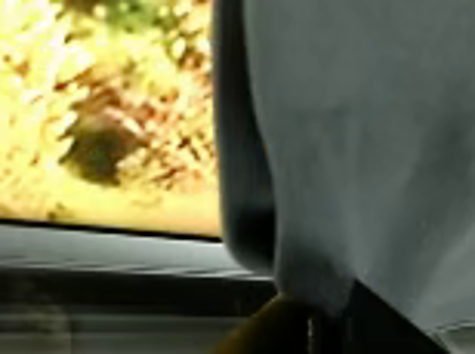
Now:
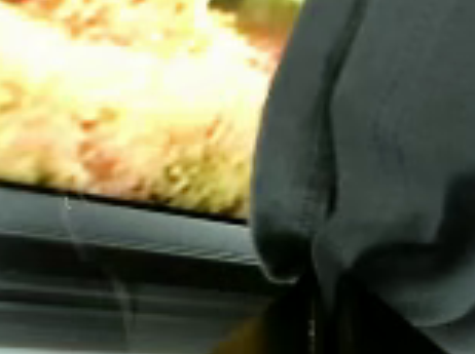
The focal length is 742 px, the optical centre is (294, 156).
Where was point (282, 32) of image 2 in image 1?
moved
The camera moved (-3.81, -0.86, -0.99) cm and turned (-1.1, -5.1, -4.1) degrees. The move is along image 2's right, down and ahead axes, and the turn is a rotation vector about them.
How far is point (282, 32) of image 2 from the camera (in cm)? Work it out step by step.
In image 1: it moved, so can't triangulate
Estimated depth ≈ 15.5 cm
